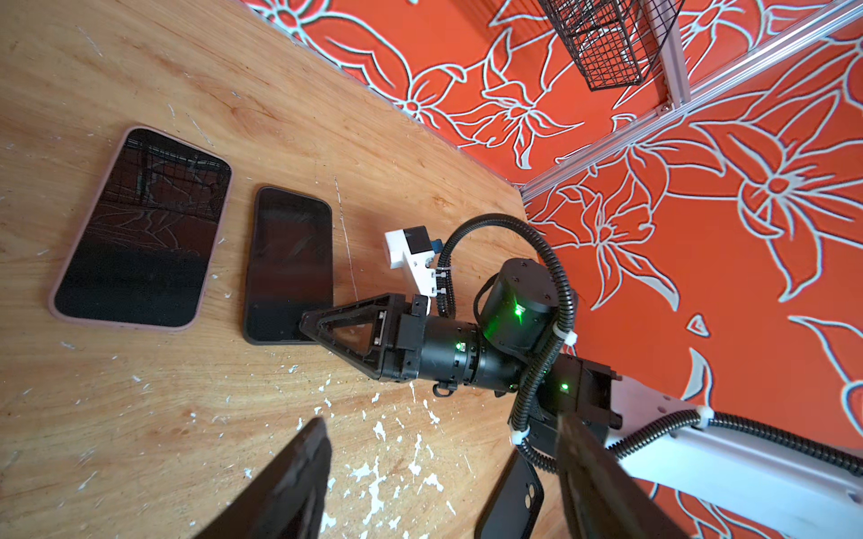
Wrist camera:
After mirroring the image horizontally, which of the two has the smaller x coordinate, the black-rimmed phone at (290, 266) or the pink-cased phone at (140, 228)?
the black-rimmed phone
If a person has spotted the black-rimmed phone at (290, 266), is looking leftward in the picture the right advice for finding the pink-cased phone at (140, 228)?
yes
